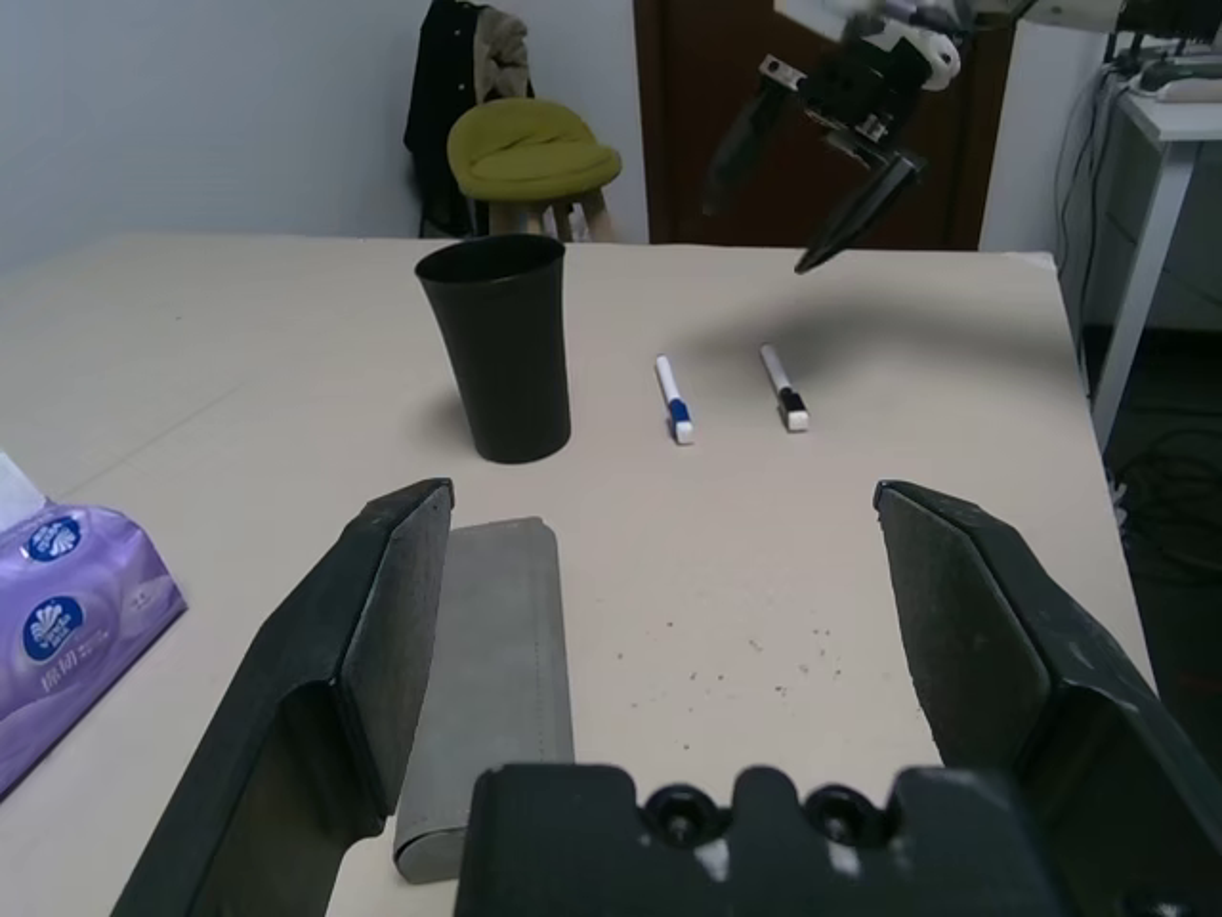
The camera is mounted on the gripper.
From this photo, how wide is the cup, in meters?

0.063

Length of the cup (longest side), in meters?

0.129

What is the depth value of the cup, in meters?

0.367

